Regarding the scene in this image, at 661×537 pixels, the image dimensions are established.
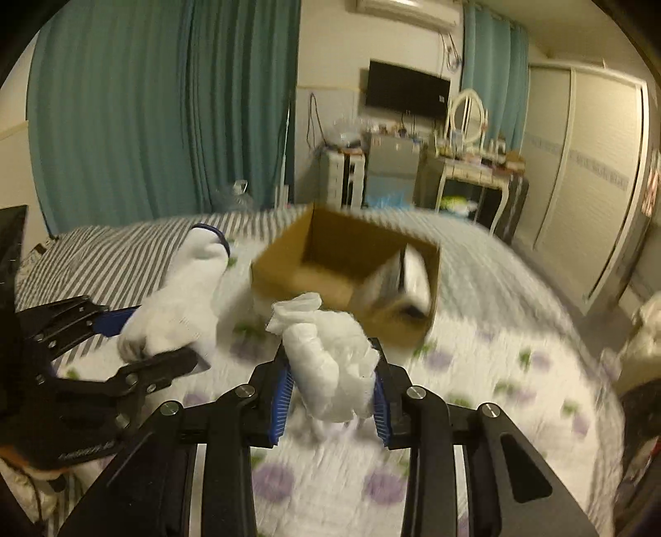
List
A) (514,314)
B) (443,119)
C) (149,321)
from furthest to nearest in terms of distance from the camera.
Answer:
(443,119)
(514,314)
(149,321)

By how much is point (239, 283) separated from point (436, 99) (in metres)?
2.216

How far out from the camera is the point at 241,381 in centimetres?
29.3

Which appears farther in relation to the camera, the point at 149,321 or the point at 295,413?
the point at 295,413

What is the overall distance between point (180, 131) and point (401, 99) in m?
1.829

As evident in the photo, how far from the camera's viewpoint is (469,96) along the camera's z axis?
1.584m

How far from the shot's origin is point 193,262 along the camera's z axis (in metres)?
0.174

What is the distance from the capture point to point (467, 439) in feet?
0.201

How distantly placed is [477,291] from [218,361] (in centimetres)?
47.0

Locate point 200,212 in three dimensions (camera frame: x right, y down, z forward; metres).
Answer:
(-1.190, -0.594, 2.074)

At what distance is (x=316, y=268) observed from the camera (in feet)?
1.502

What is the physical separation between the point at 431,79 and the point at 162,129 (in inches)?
83.84

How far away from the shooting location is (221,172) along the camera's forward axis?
195.8cm

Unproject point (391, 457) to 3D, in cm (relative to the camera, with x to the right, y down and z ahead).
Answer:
(6.2, 18.4, 20.7)

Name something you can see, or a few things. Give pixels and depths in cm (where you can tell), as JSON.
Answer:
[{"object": "dressing table", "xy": [475, 165], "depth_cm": 170.1}, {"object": "bunched white glove", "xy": [331, 355], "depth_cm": 9.5}, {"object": "wardrobe", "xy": [591, 178]}, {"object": "wall TV", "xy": [407, 89], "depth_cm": 159.2}, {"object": "open cardboard box", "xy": [351, 269], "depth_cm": 45.3}]

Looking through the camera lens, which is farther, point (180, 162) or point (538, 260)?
point (538, 260)

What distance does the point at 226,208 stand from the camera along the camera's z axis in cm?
165.1

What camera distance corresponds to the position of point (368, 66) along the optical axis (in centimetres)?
151.7
